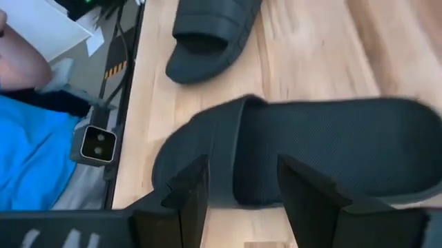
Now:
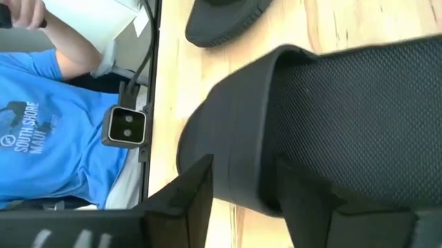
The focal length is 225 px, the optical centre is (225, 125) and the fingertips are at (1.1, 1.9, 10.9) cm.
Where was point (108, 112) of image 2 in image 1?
[82, 130]
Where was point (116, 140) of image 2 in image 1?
[87, 157]
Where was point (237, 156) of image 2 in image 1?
[214, 168]
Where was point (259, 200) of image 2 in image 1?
[236, 201]
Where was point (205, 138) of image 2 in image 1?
[185, 155]
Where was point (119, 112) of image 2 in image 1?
[91, 131]
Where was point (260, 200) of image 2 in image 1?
[236, 201]
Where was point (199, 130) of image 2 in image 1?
[178, 148]
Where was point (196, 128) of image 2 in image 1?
[174, 147]
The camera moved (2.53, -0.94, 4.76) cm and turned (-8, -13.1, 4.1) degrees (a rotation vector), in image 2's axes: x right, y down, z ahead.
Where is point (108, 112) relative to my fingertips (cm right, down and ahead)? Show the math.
In image 1: (82, 130)
Lens distortion: small
Without the rotation = (82, 130) rotated by (8, 13.1, -4.1) degrees = (145, 107)
Disparity in x = 145 − 108 = 37 px
Pixels from centre = 145 − 225 = -80 px
Depth = (focal length × move right − pixels from centre × move ahead) ÷ disparity = (225 × 2.53 − (-80) × 4.76) ÷ 37 = (569.25 − (-380.8)) ÷ 37 = 950.05 ÷ 37 = 25.7 cm
Right of the camera ≈ -13.5 cm
Down from the camera ≈ -1.4 cm
Offset = (right, down, depth) − fingertips = (-13.5, -1.4, 25.7) − (1.1, 1.9, 10.9) = (-14.6, -3.3, 14.8) cm
Between the fingers? no
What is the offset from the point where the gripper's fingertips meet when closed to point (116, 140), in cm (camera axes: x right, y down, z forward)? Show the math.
In image 1: (87, 157)
Lens distortion: small
Without the rotation = (87, 157) rotated by (8, 13.1, -4.1) degrees = (152, 131)
Disparity in x = 152 − 116 = 36 px
Pixels from centre = 152 − 225 = -73 px
Depth = (focal length × move right − pixels from centre × move ahead) ÷ disparity = (225 × 2.53 − (-73) × 4.76) ÷ 36 = (569.25 − (-347.48)) ÷ 36 = 916.73 ÷ 36 = 25.5 cm
Right of the camera ≈ -12.5 cm
Down from the camera ≈ 1.8 cm
Offset = (right, down, depth) − fingertips = (-12.5, 1.8, 25.5) − (1.1, 1.9, 10.9) = (-13.6, -0.1, 14.6) cm
Between the fingers? no
